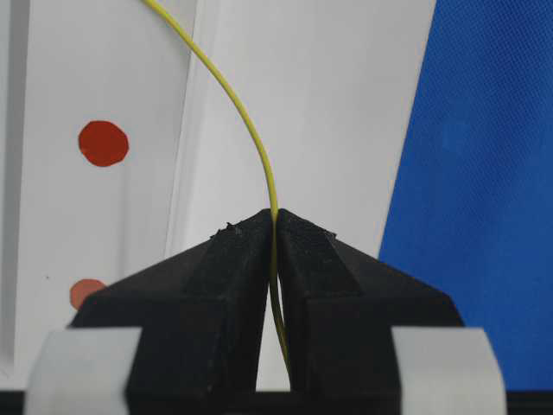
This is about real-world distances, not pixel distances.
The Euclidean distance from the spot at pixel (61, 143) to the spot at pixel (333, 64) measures 100 mm.
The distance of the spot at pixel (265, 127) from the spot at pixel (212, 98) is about 22 mm.
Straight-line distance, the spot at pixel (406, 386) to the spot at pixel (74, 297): 171 mm.
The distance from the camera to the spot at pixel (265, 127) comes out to 203 mm.
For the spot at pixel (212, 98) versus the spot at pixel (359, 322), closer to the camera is the spot at pixel (359, 322).
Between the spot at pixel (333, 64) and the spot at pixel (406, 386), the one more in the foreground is the spot at pixel (406, 386).
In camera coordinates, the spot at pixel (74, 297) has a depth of 208 mm.
